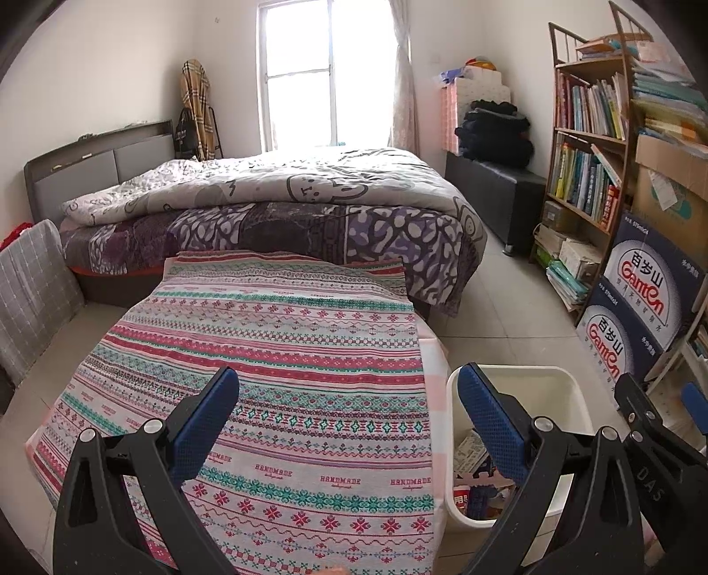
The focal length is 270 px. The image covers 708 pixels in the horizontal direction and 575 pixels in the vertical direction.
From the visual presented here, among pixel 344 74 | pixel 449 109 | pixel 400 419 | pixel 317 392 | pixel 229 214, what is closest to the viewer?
pixel 400 419

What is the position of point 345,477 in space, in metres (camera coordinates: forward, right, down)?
(0.235, -0.003, 0.191)

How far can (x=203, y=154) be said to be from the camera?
7.025 feet

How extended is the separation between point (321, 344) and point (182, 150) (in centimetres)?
258.7

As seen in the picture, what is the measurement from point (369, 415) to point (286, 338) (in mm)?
181

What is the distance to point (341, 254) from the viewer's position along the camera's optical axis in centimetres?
61.8

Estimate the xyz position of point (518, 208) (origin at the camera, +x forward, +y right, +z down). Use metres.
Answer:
(1.036, 0.781, -0.388)

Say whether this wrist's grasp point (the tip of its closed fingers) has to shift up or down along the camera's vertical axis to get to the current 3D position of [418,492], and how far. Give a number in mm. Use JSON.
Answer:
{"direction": "down", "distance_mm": 166}

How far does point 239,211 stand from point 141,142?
1883mm

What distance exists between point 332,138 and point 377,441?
2706mm

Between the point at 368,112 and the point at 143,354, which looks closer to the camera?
the point at 143,354

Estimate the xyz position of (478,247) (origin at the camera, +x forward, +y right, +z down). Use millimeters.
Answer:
(696, 363, -128)

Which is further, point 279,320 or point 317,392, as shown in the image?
point 279,320

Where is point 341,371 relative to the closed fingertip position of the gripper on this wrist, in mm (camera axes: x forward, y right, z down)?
(226, -10, 71)

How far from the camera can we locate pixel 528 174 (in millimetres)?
1166

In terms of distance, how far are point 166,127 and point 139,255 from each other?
2.022 meters

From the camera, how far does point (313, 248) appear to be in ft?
2.035

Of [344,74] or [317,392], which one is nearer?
[317,392]

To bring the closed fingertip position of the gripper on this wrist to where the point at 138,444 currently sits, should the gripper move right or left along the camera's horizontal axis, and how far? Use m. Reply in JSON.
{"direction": "left", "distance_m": 0.059}

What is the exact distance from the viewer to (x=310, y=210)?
0.638m

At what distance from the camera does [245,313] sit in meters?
0.450

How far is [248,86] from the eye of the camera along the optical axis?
2027 mm

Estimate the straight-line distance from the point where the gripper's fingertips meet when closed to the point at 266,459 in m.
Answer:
0.210

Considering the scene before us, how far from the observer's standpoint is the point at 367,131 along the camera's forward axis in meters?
2.306

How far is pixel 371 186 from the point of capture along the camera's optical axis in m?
0.650

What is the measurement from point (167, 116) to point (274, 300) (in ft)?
8.584

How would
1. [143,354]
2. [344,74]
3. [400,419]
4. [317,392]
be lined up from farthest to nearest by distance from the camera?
1. [344,74]
2. [143,354]
3. [317,392]
4. [400,419]
